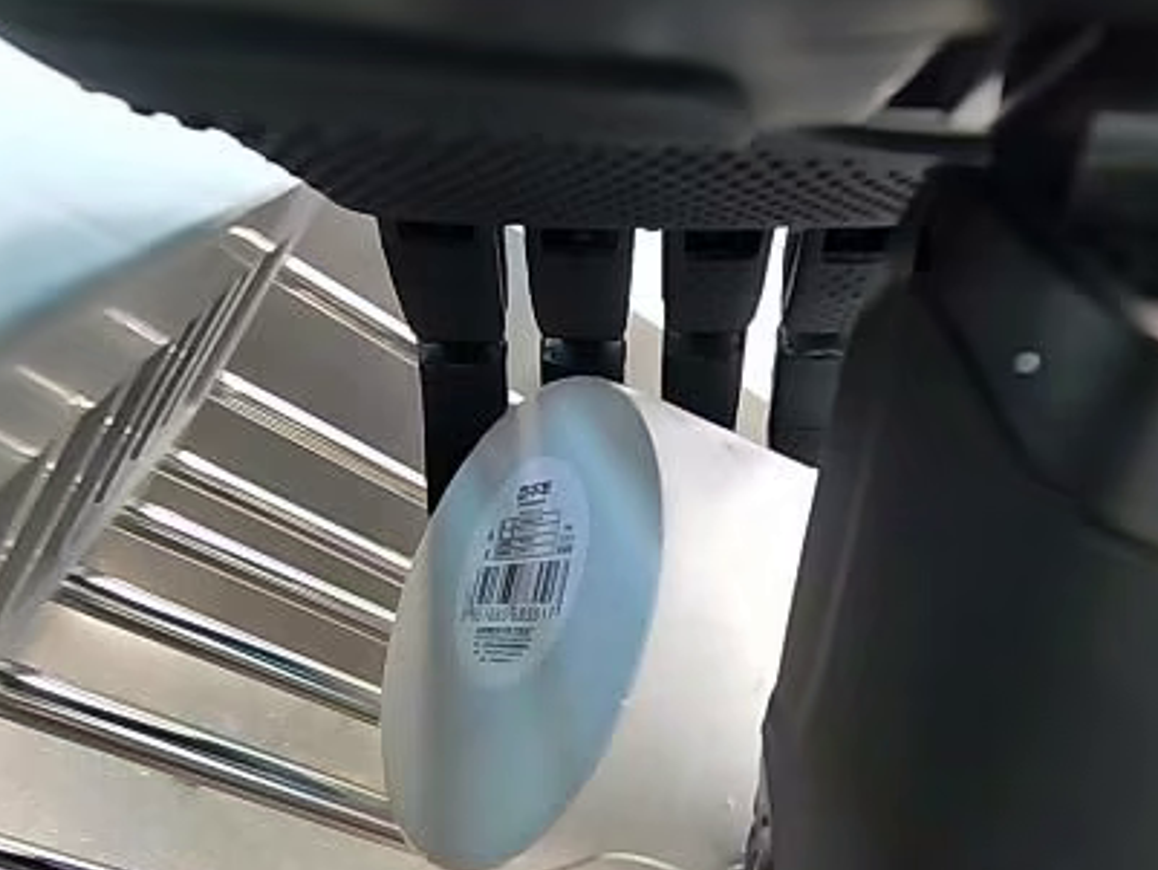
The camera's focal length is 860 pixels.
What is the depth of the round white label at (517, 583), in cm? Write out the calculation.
Real size ≈ 2.8 cm
Edge pixels: (477, 673), (569, 470)
Size in pixels = sqrt((569 - 477)^2 + (673 - 470)^2) = 223 px
Distance = focal length * real size / size in pixels = 860 * 2.8 / 223 = 10.8 cm
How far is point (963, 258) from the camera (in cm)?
4.9
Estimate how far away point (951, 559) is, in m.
0.051
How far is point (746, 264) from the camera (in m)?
0.131
